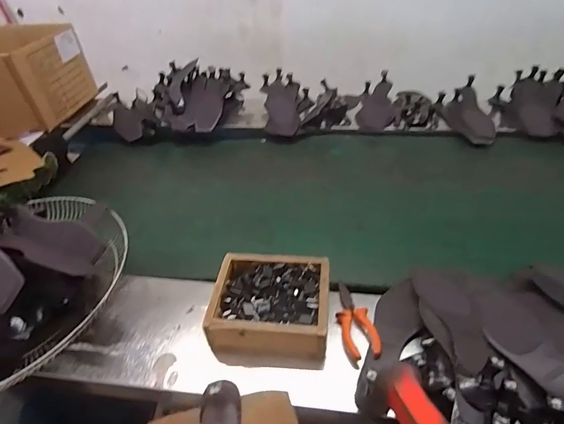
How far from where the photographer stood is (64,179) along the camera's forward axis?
106.9 centimetres

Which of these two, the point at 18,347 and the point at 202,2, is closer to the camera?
the point at 18,347

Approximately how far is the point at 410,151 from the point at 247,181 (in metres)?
0.43

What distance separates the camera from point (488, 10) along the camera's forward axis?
1.67m

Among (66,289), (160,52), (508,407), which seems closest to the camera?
(508,407)

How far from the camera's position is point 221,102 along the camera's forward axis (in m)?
1.13

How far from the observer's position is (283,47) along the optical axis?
188.4cm

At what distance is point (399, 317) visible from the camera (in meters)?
0.60

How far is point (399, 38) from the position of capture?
1.80 meters

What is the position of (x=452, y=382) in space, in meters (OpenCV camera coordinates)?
(0.215, 0.215, 0.475)

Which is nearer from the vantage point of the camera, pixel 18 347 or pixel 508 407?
pixel 508 407

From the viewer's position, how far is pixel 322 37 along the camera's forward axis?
1.86 m

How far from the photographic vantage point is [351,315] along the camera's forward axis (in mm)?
591

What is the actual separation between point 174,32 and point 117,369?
5.865 ft

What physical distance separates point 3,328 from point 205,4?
174.8 cm

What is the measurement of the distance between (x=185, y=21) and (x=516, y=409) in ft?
6.56

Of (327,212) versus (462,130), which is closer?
(327,212)

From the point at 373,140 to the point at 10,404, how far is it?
142.8 cm

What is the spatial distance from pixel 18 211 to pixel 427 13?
1787 millimetres

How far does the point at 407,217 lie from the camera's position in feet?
2.58

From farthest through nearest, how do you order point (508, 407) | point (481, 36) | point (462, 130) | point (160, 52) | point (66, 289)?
point (160, 52) > point (481, 36) > point (462, 130) > point (66, 289) > point (508, 407)

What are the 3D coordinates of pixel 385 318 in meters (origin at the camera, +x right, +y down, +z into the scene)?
(0.165, 0.170, 0.601)

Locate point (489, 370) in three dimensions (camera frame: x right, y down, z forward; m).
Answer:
(0.254, 0.194, 0.461)
